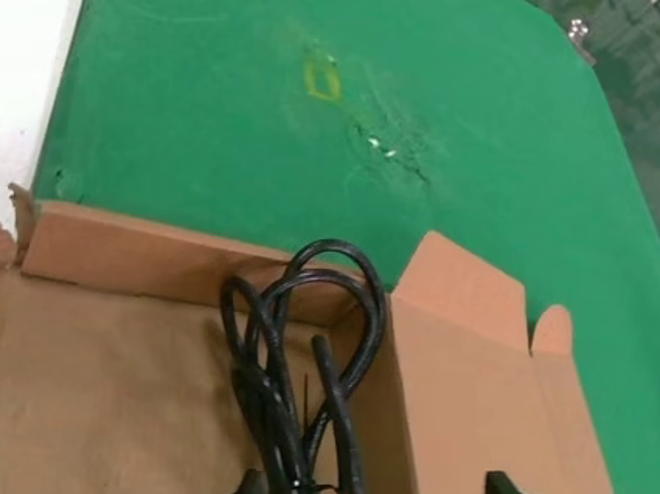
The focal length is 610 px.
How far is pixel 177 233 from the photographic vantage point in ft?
0.906

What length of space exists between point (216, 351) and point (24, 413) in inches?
3.75

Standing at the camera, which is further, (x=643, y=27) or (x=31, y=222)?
(x=643, y=27)

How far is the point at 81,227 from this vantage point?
258 mm

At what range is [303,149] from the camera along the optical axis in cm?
43.1

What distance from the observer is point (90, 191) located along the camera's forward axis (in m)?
0.324

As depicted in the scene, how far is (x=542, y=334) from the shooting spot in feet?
1.499

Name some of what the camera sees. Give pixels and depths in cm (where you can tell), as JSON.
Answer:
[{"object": "carton floor", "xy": [98, 401], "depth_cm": 27.3}, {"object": "cord", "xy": [300, 368]}]

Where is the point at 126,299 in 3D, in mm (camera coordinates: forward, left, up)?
(303, 102, -26)

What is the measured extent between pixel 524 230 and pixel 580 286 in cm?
7.1

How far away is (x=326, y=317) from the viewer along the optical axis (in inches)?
13.85

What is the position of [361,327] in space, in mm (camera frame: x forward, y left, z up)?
(342, -17, -45)

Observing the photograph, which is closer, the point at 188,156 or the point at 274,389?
the point at 274,389

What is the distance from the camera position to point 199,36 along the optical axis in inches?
16.99

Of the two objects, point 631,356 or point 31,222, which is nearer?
point 31,222

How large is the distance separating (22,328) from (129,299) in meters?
0.052

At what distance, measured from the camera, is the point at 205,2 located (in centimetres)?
45.4

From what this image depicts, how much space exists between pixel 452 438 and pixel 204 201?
0.195 m
